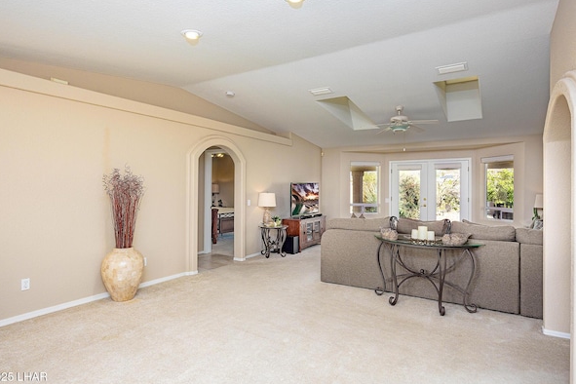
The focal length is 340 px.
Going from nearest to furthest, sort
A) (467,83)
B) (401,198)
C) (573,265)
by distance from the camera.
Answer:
1. (573,265)
2. (467,83)
3. (401,198)

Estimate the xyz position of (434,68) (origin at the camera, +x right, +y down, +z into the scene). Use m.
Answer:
(1.87, -1.58, 4.32)

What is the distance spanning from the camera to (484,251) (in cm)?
388

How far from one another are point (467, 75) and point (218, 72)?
3344 mm

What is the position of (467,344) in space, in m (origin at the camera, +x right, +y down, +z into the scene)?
(1.58, 1.34, 3.00)

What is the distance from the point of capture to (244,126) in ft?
22.7

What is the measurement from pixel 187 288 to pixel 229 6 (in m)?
3.52

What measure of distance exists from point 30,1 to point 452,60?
4.23 m

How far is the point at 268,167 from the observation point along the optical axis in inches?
282

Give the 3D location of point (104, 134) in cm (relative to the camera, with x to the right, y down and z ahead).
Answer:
(-231, -72, 427)

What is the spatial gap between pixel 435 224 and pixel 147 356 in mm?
3553

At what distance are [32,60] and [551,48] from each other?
548 cm

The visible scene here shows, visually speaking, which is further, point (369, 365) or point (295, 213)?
point (295, 213)

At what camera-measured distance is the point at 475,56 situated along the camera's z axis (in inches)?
155

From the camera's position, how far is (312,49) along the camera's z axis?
3933 millimetres

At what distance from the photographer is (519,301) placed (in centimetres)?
368

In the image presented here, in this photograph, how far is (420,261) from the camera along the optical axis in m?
4.22

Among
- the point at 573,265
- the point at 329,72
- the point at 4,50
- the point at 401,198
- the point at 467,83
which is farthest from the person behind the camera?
the point at 401,198

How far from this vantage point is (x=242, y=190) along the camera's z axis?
6.47 metres

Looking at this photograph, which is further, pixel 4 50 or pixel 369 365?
pixel 4 50

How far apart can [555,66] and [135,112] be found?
4.73m

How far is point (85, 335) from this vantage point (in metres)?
3.18

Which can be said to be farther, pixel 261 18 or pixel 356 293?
pixel 356 293
